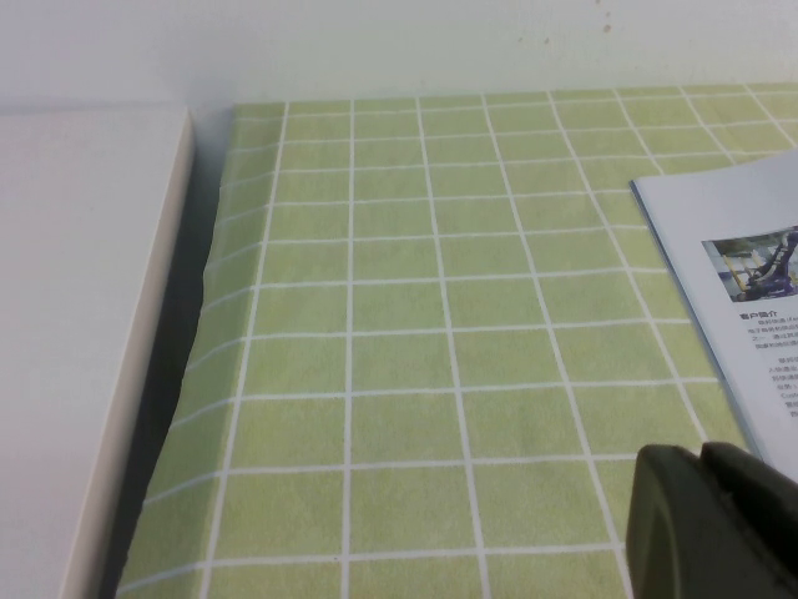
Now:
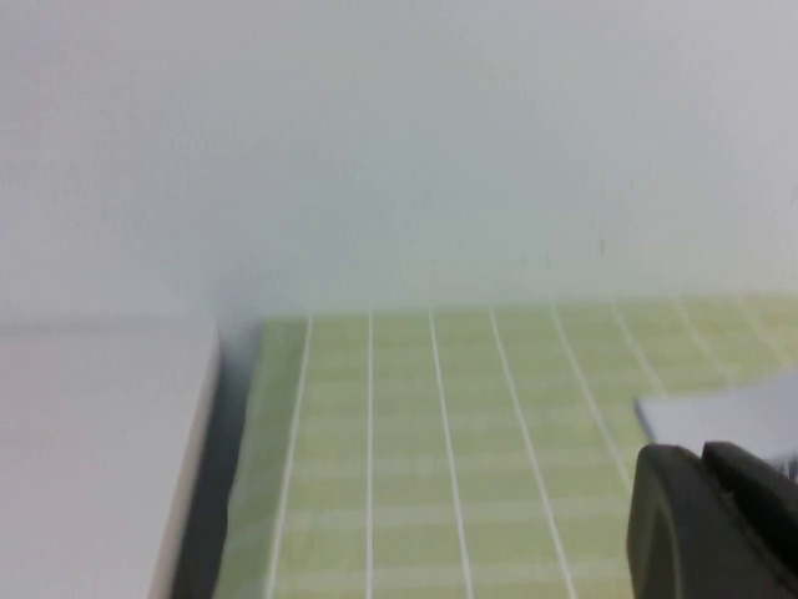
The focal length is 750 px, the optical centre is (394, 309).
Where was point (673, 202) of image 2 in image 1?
out of view
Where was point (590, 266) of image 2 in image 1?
[592, 44]
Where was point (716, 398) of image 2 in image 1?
[716, 177]
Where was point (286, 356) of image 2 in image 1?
[261, 138]
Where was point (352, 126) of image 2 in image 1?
out of view
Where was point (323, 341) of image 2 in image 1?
[301, 124]
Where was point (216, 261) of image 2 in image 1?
[181, 32]
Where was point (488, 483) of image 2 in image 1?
[474, 256]
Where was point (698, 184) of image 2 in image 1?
out of view
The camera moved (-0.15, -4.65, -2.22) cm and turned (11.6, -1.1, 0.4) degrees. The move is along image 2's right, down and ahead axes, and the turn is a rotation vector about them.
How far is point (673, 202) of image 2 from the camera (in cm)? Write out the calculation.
Same point in image 1: out of view, so can't triangulate
Estimated depth: about 59.1 cm
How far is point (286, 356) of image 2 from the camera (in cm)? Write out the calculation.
Same point in image 1: (261, 138)
Lens distortion: small
Without the rotation = (261, 138) rotated by (-11.6, 1.1, -0.4) degrees = (278, 294)
Shift in y = 294 - 356 = -62 px
Pixels from centre = 294 - 309 = -15 px
Depth = (focal length * move down - pixels from centre * move ahead) / shift = (750 * (-4.65) - (-15) * (-2.22)) / (-62) = (-3487.5 - 33.3) / (-62) = -3520.8 / (-62) = 56.8 cm
